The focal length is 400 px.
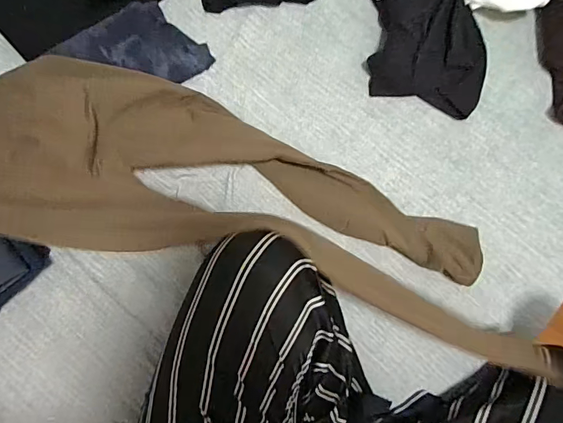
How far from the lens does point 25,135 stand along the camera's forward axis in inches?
19.68

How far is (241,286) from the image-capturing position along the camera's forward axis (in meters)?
0.414

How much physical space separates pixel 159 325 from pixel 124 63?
0.377 meters

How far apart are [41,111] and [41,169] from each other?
0.086 metres

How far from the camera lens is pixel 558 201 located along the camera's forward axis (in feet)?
2.014

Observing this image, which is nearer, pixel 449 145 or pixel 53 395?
pixel 53 395

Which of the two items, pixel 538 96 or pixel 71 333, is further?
pixel 538 96

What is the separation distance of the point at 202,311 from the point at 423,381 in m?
0.338

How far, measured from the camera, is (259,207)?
0.584m

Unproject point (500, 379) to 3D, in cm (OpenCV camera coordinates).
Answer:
(26.2, 20.0, 52.5)

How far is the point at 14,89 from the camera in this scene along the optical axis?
530mm

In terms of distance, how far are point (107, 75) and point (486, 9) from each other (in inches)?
23.58

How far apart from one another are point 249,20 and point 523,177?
480mm

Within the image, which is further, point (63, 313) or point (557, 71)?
point (557, 71)

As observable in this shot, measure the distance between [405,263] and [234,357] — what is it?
29.6 cm

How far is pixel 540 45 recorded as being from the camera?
642mm

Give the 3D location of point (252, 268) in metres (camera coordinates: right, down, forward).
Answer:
(-0.031, 0.056, 0.416)

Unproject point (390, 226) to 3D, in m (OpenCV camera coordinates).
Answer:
(0.146, 0.019, 0.562)

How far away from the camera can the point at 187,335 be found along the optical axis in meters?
0.431

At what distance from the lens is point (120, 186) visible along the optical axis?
1.728 feet

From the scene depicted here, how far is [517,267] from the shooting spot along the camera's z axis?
1.944 ft
